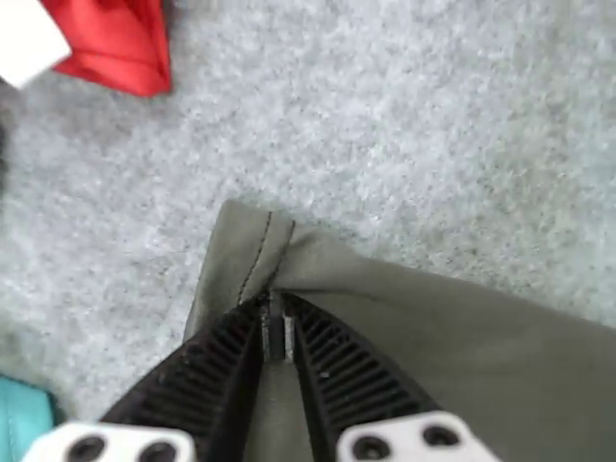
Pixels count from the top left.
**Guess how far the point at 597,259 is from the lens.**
12.5 centimeters

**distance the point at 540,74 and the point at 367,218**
5.9 centimeters

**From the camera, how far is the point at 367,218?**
12.0 centimeters

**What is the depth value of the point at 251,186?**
11.8 centimeters

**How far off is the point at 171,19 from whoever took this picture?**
11.2 centimeters

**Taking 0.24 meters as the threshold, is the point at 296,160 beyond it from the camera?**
No

